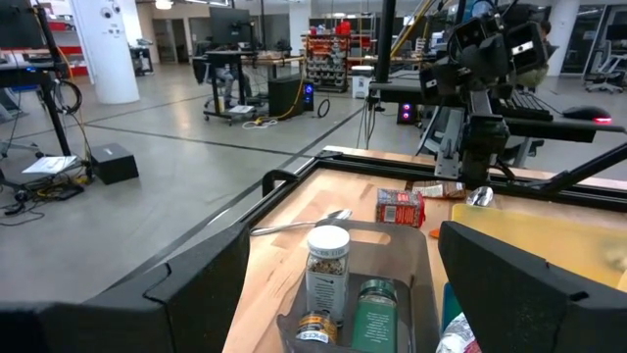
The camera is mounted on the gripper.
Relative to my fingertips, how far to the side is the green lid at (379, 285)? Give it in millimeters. 61 mm to the right
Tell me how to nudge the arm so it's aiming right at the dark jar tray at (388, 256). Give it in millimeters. 83 mm to the right, then 182 mm down
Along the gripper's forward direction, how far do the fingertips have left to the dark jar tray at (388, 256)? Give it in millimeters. roughly 261 mm
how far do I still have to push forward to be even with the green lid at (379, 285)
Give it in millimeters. roughly 200 mm
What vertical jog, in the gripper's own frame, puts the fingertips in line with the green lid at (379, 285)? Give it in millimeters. 180 mm down
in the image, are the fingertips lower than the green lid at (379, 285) no
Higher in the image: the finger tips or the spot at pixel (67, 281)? the finger tips
